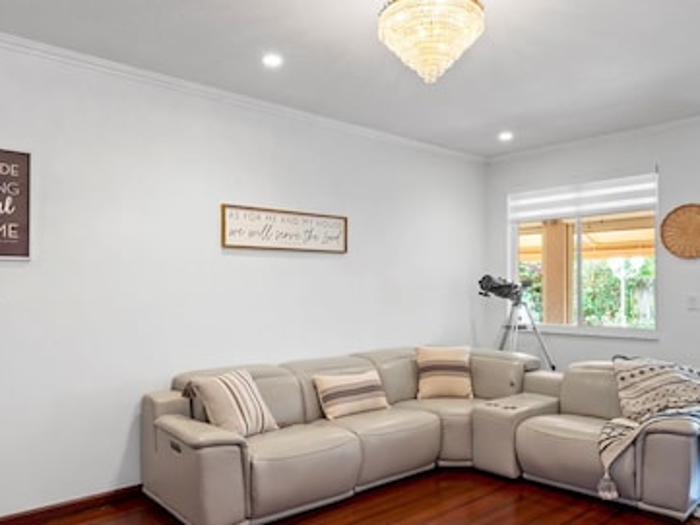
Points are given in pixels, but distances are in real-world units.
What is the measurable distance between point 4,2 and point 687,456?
4192 millimetres

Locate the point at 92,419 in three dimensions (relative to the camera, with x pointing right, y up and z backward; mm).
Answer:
(-1543, -949, -3462)

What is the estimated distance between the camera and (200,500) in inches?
114

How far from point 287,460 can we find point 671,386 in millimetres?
2435

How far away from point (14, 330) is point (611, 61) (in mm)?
3771

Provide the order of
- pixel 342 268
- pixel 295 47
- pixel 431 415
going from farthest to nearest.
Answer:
pixel 342 268, pixel 431 415, pixel 295 47

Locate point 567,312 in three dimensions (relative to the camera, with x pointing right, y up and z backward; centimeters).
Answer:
(215, -51, -561)

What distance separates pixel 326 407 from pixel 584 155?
3.37 m

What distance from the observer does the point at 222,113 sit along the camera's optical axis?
4.18m

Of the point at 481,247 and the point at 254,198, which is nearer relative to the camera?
the point at 254,198

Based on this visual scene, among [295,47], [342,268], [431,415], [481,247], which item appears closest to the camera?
[295,47]

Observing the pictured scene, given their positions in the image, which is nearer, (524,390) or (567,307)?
(524,390)

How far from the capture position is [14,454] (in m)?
3.18

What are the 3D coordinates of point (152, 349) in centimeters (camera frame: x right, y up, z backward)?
(-127, -57, -374)

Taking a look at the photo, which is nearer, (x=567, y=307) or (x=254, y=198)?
(x=254, y=198)

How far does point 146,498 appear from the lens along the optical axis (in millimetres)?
3582

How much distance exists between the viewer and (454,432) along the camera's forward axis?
160 inches

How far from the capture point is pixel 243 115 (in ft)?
14.1

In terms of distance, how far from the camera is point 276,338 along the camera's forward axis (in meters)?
4.37

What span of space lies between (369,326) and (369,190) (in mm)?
1187

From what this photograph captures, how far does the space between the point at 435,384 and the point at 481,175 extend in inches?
101

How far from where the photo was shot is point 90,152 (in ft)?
11.7

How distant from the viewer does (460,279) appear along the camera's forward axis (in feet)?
19.4
